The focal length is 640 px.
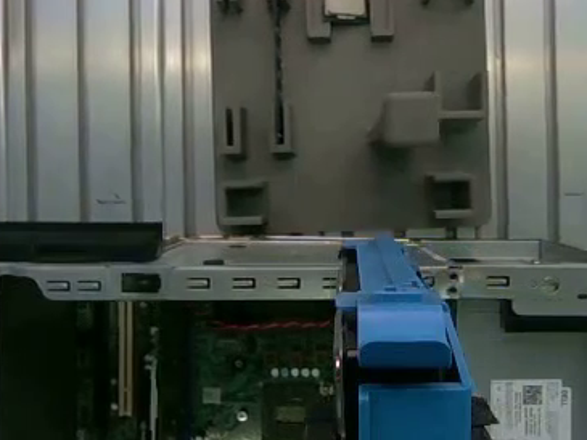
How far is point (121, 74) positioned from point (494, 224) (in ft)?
1.01

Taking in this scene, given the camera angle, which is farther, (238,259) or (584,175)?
(584,175)

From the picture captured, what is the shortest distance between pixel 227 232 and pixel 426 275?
0.20 m

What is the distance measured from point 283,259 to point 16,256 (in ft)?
0.45

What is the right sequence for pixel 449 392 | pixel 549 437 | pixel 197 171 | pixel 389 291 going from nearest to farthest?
pixel 449 392
pixel 389 291
pixel 549 437
pixel 197 171

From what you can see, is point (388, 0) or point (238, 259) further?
point (388, 0)

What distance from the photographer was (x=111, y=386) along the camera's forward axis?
1.579ft

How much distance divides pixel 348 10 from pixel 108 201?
23.2 cm

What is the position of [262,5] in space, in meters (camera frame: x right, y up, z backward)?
(-0.023, 0.162, -0.475)

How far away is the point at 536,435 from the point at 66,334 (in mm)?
321

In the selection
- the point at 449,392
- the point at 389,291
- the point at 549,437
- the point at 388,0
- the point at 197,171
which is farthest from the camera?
the point at 197,171

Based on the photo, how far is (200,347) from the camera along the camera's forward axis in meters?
0.48

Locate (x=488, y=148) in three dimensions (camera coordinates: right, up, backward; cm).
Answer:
(14.8, 5.4, -47.1)

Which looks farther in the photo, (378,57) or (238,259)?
(378,57)

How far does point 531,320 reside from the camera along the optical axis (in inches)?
12.67

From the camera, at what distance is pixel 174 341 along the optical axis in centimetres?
44.8

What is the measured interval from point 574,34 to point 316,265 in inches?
11.89

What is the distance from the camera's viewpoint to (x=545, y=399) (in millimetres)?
327

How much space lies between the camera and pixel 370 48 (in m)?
0.47

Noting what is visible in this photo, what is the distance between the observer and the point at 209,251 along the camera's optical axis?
0.38 meters

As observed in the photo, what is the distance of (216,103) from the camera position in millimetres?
482

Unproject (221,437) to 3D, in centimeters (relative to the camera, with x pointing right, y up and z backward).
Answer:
(-5.2, -15.9, -48.5)

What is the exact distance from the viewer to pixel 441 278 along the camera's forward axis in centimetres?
31.4
